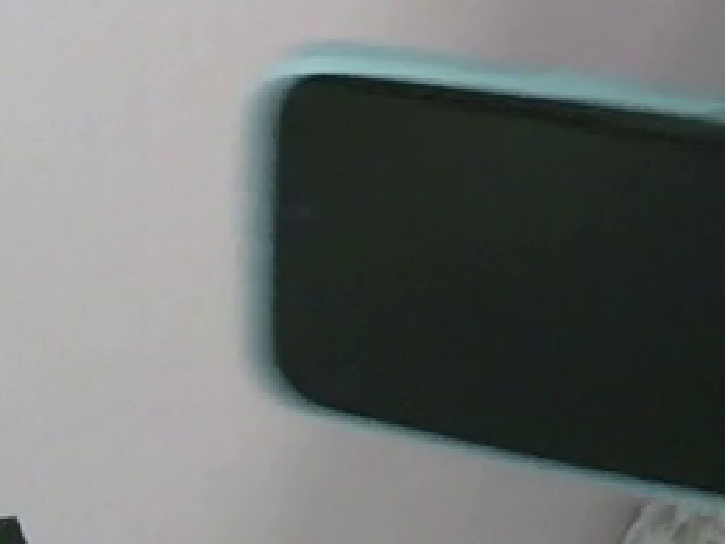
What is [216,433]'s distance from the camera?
501 millimetres

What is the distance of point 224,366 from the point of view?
1.618 ft

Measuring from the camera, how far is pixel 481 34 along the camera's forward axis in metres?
0.495

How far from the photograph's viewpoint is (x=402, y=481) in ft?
1.798

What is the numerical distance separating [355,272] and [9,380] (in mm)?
270

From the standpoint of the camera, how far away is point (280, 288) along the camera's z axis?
22.8cm

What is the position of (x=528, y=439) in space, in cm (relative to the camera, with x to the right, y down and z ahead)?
(3.1, 3.1, 22.5)

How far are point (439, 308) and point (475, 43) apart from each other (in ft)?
0.974

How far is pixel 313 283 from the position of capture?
22.5cm

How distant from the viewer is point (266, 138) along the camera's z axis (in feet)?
0.708

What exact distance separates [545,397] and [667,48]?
360 mm

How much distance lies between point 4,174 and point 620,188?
29.1 centimetres

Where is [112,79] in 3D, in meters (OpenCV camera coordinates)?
(-0.086, -0.068, 0.441)

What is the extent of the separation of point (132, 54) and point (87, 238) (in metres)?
0.068

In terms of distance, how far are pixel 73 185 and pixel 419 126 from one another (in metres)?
0.267

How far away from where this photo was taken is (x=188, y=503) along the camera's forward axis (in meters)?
0.505

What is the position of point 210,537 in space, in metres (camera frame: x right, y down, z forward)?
(-0.058, 0.105, 0.515)

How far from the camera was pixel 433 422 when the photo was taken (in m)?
0.231
